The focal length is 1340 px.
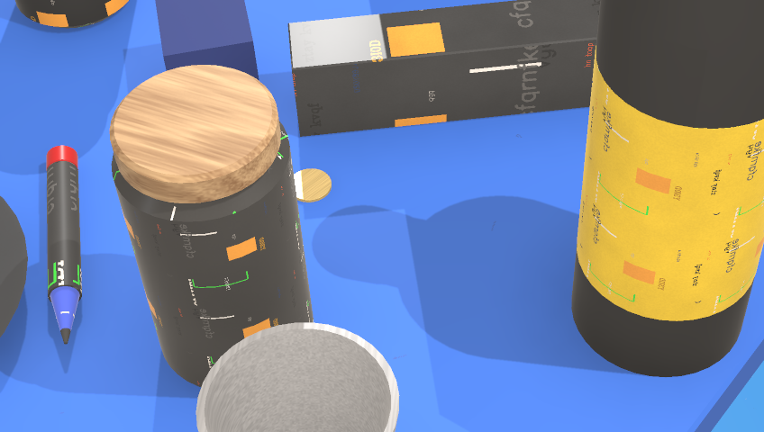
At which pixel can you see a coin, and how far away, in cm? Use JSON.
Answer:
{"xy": [312, 184], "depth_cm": 66.2}

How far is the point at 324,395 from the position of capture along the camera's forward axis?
53.0 cm

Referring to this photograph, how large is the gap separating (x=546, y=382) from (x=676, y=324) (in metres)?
0.064

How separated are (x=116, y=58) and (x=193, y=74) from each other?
9.04 inches

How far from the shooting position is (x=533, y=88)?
67.9 centimetres

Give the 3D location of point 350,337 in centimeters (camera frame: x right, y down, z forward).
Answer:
(-1.2, 4.5, 50.4)

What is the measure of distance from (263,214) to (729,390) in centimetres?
22.3

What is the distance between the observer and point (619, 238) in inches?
20.78

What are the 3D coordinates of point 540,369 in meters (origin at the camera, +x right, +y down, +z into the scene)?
(0.069, 0.067, 0.585)

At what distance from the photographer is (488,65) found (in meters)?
0.664

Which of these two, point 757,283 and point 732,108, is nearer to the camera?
point 732,108

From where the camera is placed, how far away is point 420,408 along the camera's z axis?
575mm

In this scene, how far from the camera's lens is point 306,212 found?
2.142 feet

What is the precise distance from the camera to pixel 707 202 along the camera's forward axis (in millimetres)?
496

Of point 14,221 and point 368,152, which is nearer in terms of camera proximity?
point 14,221

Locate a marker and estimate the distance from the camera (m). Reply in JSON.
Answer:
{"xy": [63, 236], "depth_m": 0.629}

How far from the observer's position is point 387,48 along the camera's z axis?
0.660 m

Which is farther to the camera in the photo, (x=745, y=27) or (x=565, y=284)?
(x=565, y=284)

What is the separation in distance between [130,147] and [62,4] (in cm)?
26.9
